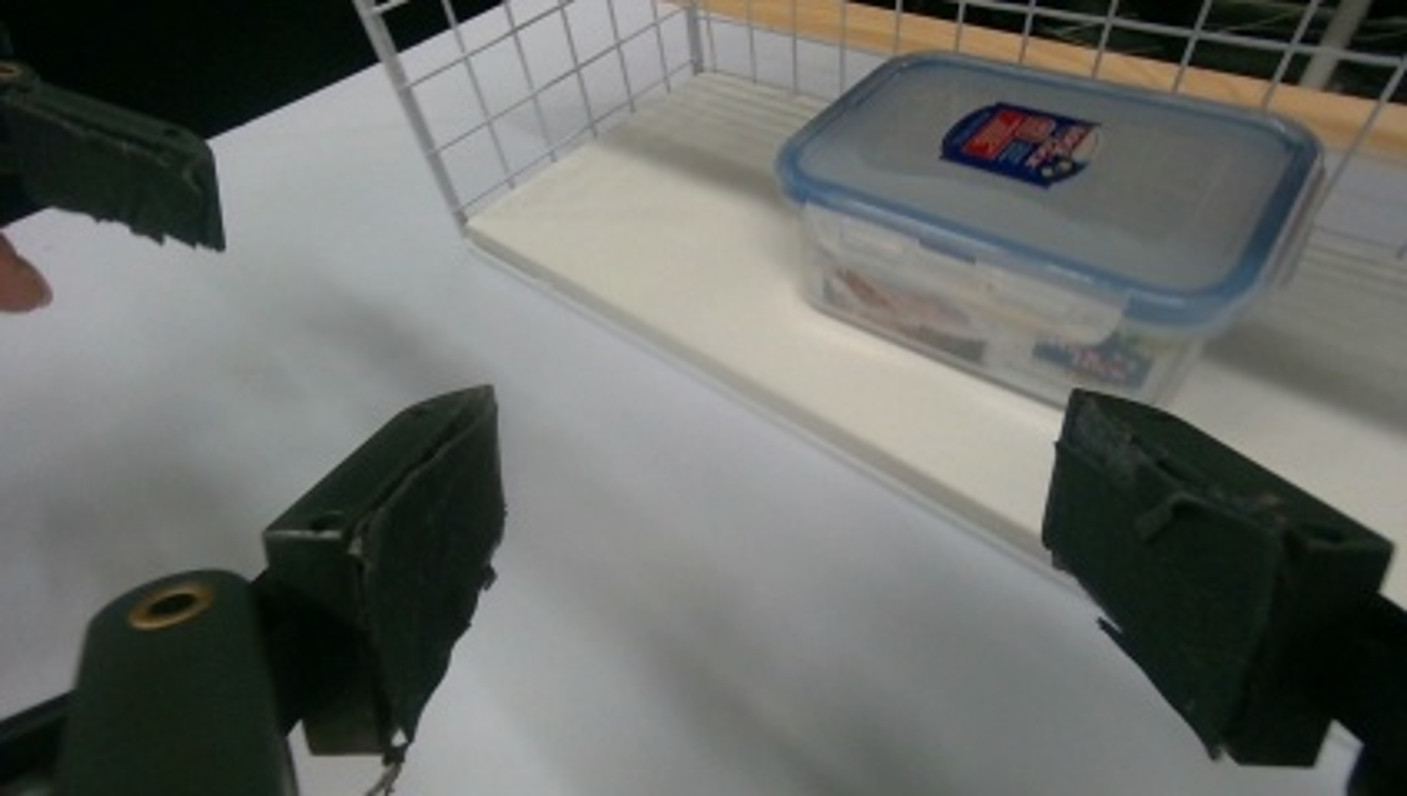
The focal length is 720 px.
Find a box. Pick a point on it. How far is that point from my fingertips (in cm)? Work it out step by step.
Where the fingertips would meet: pixel (759, 439), depth ~ 11.2 cm
Box: pixel (1043, 217), depth ~ 17.6 cm
Ahead = object depth - fingertip depth = 17.6 - 11.2 = 6.4 cm
Right of the fingertips ~ 7.5 cm
Down from the fingertips ~ -5.1 cm
Distance = sqrt(ahead**2 + right**2 + down**2) = sqrt(6.4**2 + 7.5**2 + (-5.1)**2) = 11.1 cm
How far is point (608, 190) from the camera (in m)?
0.301
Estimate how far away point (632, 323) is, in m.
0.251
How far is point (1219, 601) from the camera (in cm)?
6.7
